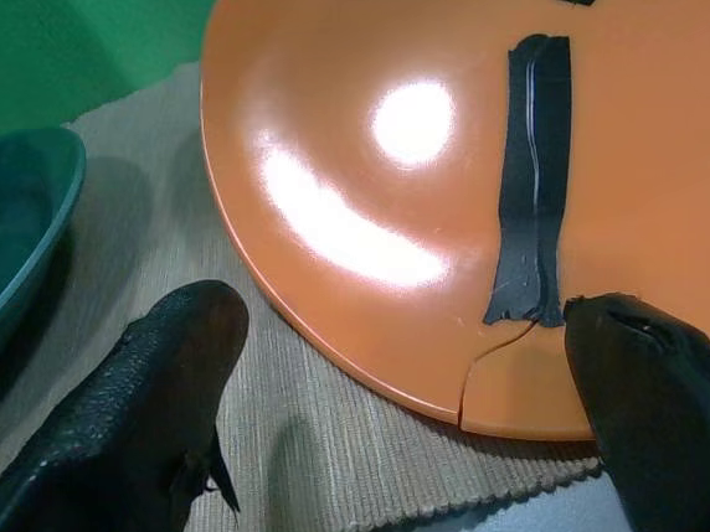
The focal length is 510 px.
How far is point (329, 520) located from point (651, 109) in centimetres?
13.4

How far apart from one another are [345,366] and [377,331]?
0.46 inches

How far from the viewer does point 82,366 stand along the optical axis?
0.581ft

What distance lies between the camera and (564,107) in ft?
0.479

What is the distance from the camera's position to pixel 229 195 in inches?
6.39

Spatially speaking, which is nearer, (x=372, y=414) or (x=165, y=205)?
(x=372, y=414)

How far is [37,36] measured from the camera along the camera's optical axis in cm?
31.8

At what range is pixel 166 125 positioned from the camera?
0.951 feet

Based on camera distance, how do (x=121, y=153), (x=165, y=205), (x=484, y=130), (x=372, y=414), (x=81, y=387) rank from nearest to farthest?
(x=81, y=387)
(x=372, y=414)
(x=484, y=130)
(x=165, y=205)
(x=121, y=153)

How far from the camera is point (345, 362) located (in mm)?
124

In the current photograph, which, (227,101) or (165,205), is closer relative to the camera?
(227,101)

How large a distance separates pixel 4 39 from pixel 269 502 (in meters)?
0.340

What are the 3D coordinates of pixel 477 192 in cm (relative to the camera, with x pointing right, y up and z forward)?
(3.5, 2.1, 14.4)

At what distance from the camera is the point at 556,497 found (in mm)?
99

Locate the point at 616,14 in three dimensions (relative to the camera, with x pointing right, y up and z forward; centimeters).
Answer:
(8.3, 8.0, 15.8)

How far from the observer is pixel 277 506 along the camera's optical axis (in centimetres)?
11.7

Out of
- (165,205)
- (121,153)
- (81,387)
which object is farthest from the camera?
(121,153)

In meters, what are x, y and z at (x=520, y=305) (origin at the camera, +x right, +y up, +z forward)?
(0.040, -0.010, 0.121)

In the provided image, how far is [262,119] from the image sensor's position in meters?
0.176

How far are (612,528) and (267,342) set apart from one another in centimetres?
10.0

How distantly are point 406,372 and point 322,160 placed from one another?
8.0cm

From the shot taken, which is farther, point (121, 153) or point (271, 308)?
point (121, 153)
